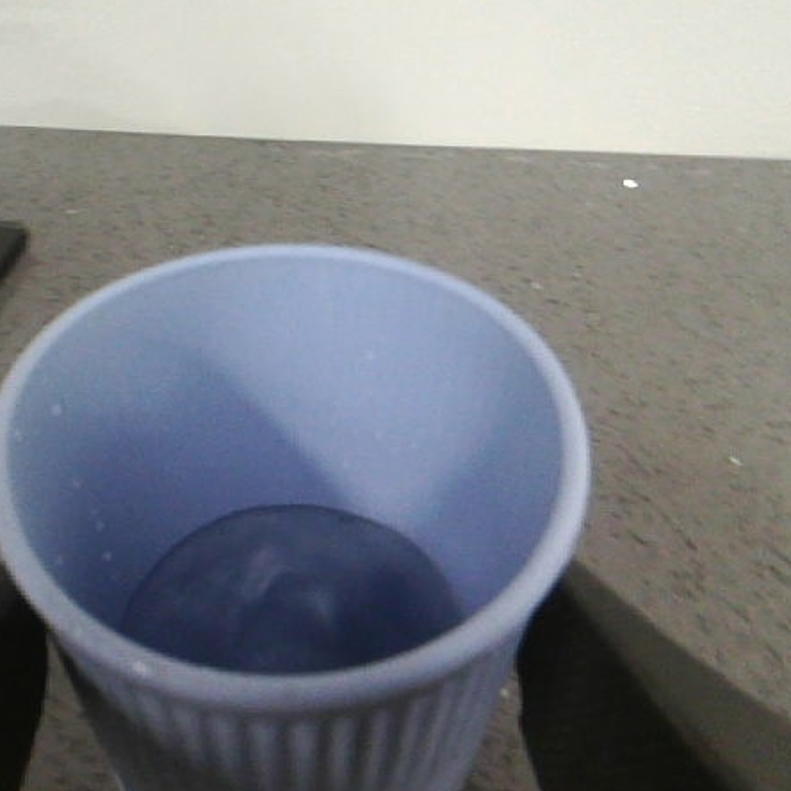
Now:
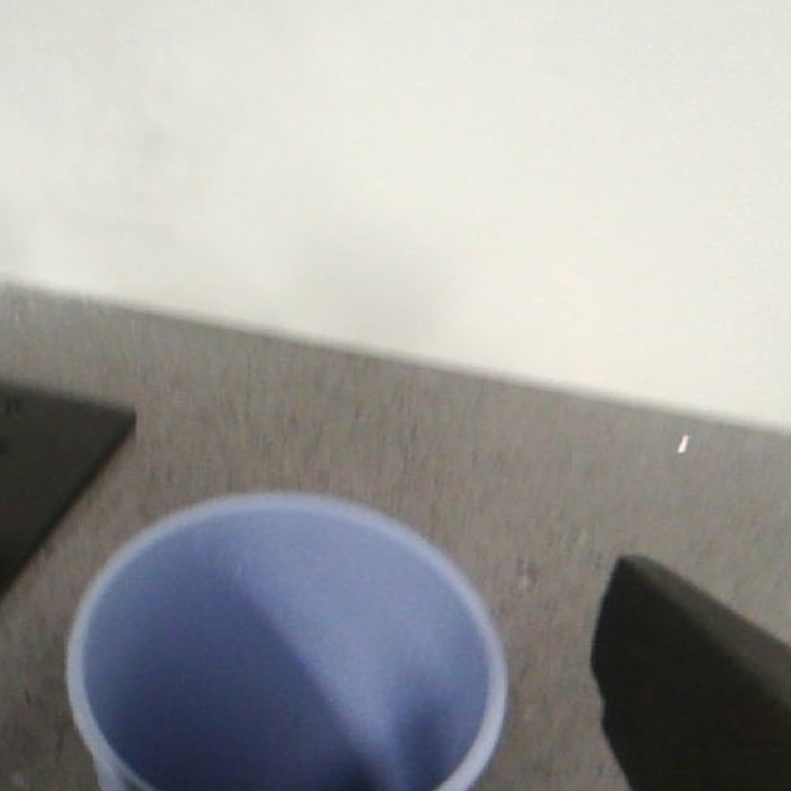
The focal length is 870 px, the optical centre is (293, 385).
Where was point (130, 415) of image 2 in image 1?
[21, 233]
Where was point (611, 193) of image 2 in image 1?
out of view
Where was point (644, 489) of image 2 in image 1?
[595, 230]
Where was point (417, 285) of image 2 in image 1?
[326, 47]
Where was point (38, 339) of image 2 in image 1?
out of view
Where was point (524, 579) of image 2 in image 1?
hidden
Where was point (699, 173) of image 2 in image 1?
out of view
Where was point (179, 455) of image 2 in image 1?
[83, 265]
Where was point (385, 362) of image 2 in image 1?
[302, 147]
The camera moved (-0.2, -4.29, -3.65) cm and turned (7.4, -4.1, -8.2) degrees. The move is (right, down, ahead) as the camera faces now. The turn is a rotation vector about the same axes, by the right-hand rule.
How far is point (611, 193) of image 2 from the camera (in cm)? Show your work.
Match in image 1: out of view, so can't triangulate
Depth by eye ≈ 38.2 cm
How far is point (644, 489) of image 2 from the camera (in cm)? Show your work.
Match in image 1: (595, 230)
Lens distortion: small
Corrected for the turn = (595, 230) rotated by (-7.4, 4.1, 8.2) degrees = (674, 391)
Shift in y = 391 - 489 = -98 px
Pixels from centre = 391 - 385 = 6 px
Depth = (focal length · move down - pixels from centre · move ahead) / shift = (870 · (-4.29) - 6 · (-3.65)) / (-98) = (-3732.3 - (-21.9)) / (-98) = -3710.4 / (-98) = 37.9 cm
